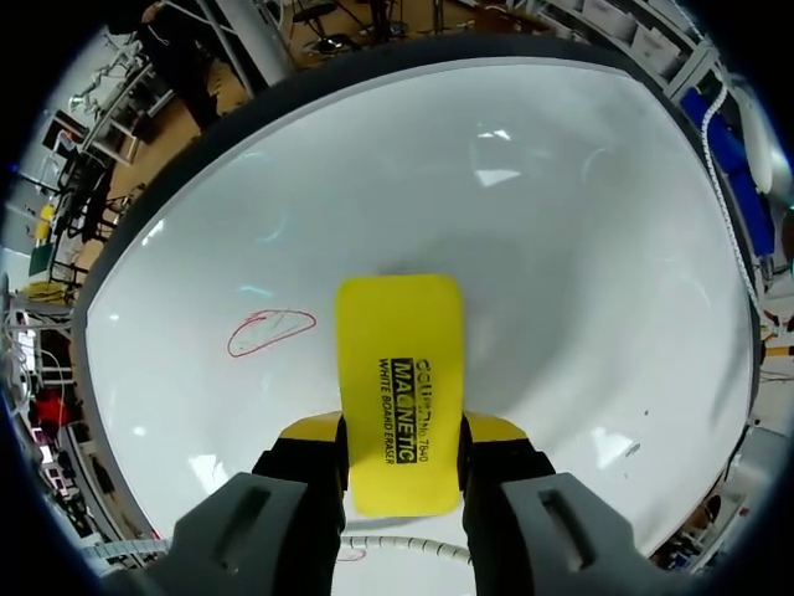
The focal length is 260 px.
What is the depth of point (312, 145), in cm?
14.2
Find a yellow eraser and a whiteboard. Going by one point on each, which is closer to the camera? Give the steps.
Yellow eraser: pixel (398, 322), depth: about 9.4 cm
Whiteboard: pixel (539, 183), depth: about 12.8 cm
Compare the depths: 9.4 < 12.8
Closer to the camera: yellow eraser
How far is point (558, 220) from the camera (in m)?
0.125
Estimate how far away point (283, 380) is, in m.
0.128
